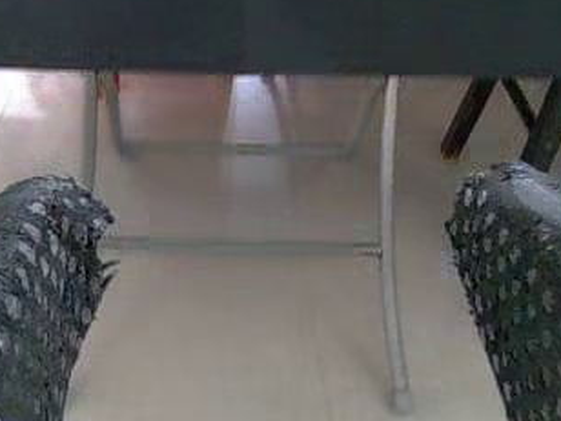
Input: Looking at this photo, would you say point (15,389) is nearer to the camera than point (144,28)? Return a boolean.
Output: True
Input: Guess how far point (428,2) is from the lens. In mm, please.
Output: 422 mm
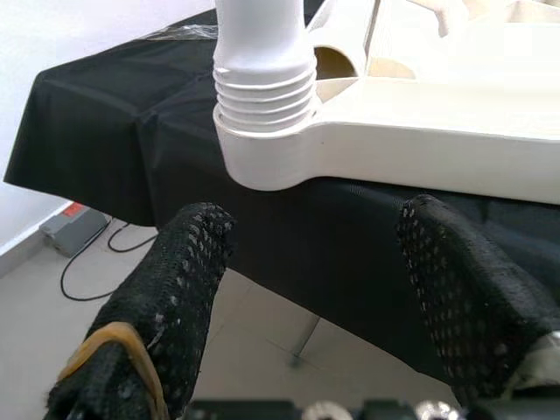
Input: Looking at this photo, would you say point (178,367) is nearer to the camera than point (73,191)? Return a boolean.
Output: True
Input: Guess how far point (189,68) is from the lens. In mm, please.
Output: 345 mm
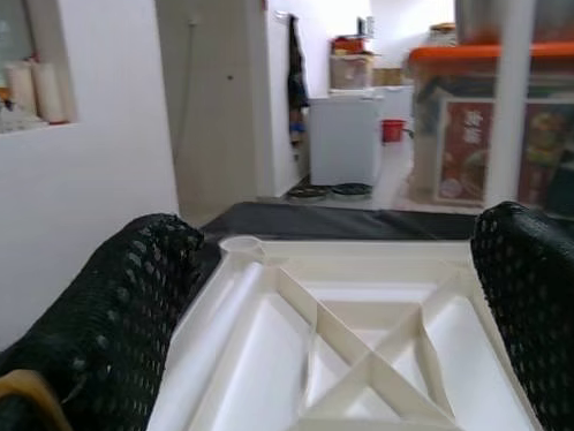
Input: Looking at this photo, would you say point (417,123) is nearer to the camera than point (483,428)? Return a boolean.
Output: False
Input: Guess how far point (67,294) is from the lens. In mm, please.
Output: 69 mm
